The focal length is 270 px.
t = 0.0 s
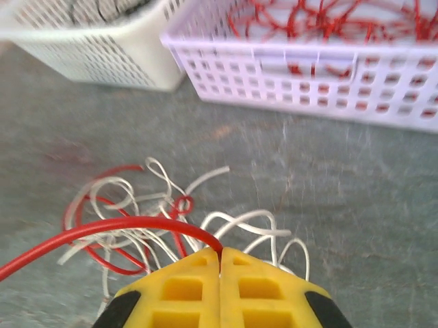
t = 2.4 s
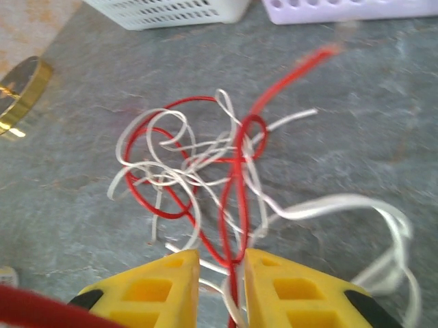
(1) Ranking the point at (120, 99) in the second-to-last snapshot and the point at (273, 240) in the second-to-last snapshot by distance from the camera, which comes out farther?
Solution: The point at (120, 99) in the second-to-last snapshot is further.
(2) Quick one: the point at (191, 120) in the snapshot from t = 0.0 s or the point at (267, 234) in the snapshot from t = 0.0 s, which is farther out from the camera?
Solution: It would be the point at (191, 120) in the snapshot from t = 0.0 s.
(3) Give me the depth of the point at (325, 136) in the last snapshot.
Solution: 6.4 in, roughly.
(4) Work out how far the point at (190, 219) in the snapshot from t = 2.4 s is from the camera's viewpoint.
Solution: The camera is 7.1 in from the point at (190, 219) in the snapshot from t = 2.4 s.
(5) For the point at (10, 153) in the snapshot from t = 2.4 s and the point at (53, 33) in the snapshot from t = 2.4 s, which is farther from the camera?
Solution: The point at (53, 33) in the snapshot from t = 2.4 s is further away.
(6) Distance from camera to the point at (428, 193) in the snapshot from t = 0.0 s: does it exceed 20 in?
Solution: no
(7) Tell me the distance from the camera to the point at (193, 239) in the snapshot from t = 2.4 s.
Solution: The depth is 6.8 in.
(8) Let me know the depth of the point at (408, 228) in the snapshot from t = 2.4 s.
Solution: 4.8 in.
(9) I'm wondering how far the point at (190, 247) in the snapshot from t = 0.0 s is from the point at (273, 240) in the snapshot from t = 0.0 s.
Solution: About 2.5 in.
